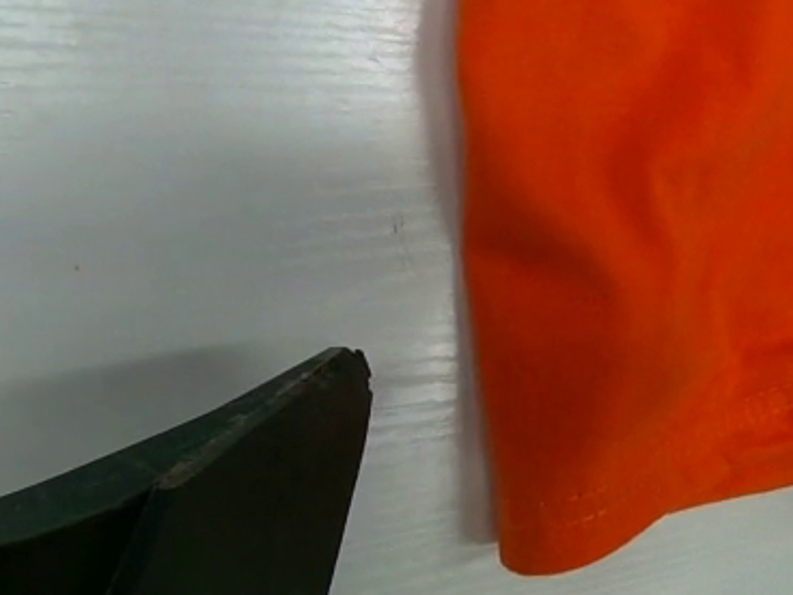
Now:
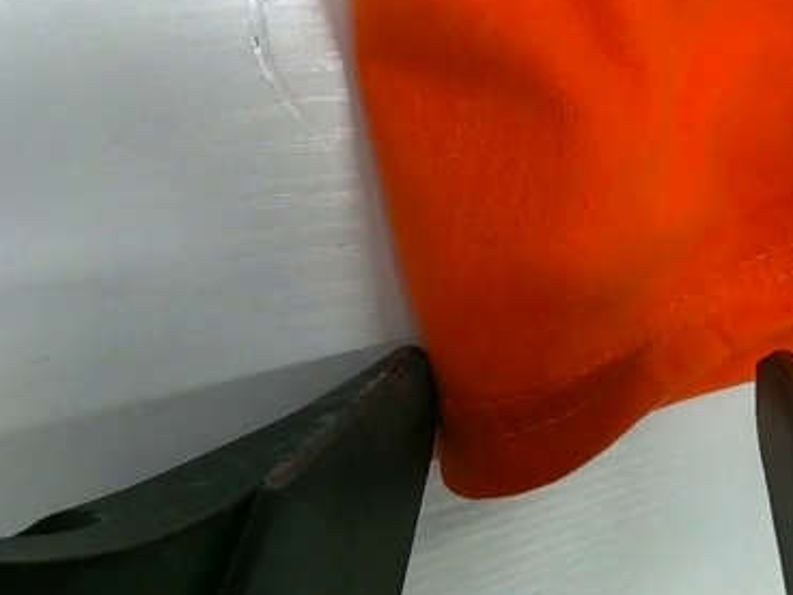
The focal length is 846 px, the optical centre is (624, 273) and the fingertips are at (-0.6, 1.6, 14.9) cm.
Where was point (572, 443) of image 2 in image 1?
[602, 535]
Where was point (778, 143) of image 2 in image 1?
[775, 308]
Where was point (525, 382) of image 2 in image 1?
[568, 486]
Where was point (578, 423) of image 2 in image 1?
[608, 520]
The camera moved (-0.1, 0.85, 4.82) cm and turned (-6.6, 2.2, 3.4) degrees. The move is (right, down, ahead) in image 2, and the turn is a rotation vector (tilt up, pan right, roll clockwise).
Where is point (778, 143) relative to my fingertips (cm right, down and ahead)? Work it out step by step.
In image 1: (775, 308)
Lens distortion: small
Without the rotation = (775, 308) rotated by (6.6, -2.2, -3.4) degrees = (741, 203)
Shift in y = 203 − 143 = 60 px
Pixels from centre = 203 − 273 = -70 px
Depth = (focal length × move down − pixels from centre × move ahead) ÷ shift = (846 × 0.85 − (-70) × 4.82) ÷ 60 = (719.1 − (-337.4)) ÷ 60 = 1056.5 ÷ 60 = 17.6 cm
Right of the camera = (x − centre x) × depth ÷ focal length = (778 − 624) × 17.6 ÷ 846 = 3.2 cm
Down from the camera = (y − centre y) × depth ÷ focal length = (143 − 273) × 17.6 ÷ 846 = -2.7 cm
From the fingertips = (right, down, depth) − fingertips = (3.2, -2.7, 17.6) − (-0.6, 1.6, 14.9) = (3.8, -4.3, 2.7) cm
If I closed now, would that point be between the fingertips? no
